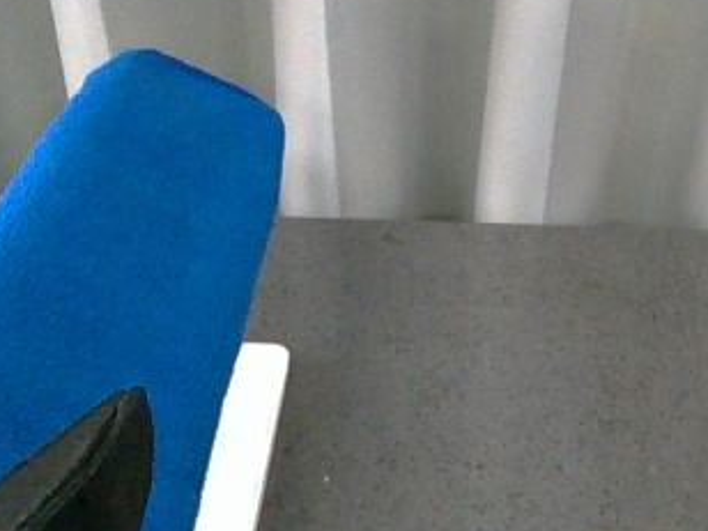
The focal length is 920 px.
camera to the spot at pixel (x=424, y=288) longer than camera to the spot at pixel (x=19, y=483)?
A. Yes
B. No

A.

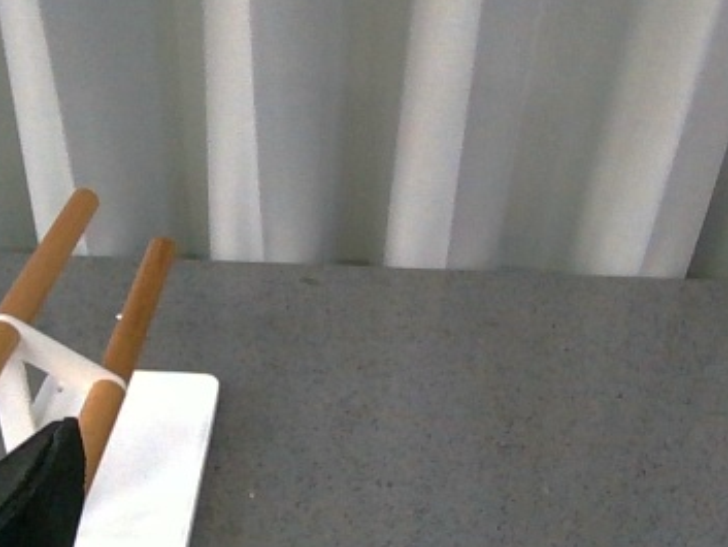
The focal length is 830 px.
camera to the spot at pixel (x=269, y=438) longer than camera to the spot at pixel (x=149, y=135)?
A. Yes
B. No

B.

